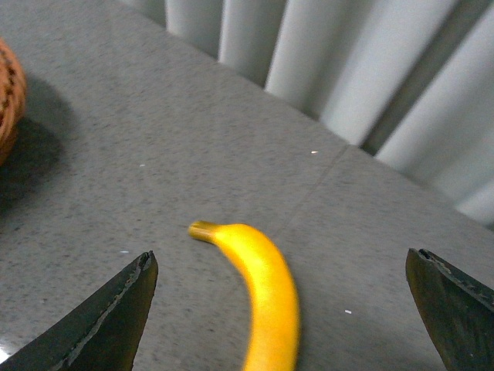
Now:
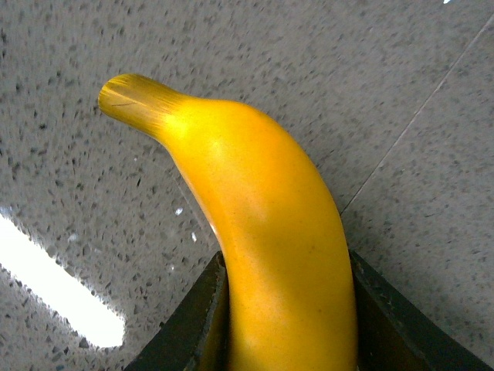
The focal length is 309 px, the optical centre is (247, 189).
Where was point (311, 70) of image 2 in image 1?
[249, 190]
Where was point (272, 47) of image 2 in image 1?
[231, 182]
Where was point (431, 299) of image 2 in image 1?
[315, 289]
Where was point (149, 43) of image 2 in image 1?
[177, 185]
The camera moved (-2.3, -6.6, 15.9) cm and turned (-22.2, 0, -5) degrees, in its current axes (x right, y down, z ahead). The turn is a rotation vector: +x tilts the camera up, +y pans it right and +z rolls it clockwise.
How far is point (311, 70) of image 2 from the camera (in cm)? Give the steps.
In image 1: (249, 190)
Lens distortion: small
With the camera's turn undone = (249, 190) rotated by (22.2, 0, 5) degrees = (255, 64)
Shift in x = 255 - 311 = -56 px
Pixels from centre = 255 - 247 = 8 px
Depth = (focal length * move right - pixels from centre * move ahead) / shift = (309 * (-2.3) - 8 * 15.9) / (-56) = (-710.7 - 127.2) / (-56) = -837.9 / (-56) = 15.0 cm
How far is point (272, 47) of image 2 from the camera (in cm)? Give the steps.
In image 1: (231, 182)
Lens distortion: small
With the camera's turn undone = (231, 182) rotated by (22.2, 0, 5) degrees = (236, 53)
Shift in x = 236 - 272 = -36 px
Pixels from centre = 236 - 247 = -11 px
Depth = (focal length * move right - pixels from centre * move ahead) / shift = (309 * (-2.3) - (-11) * 15.9) / (-36) = (-710.7 - (-174.9)) / (-36) = -535.8 / (-36) = 14.9 cm
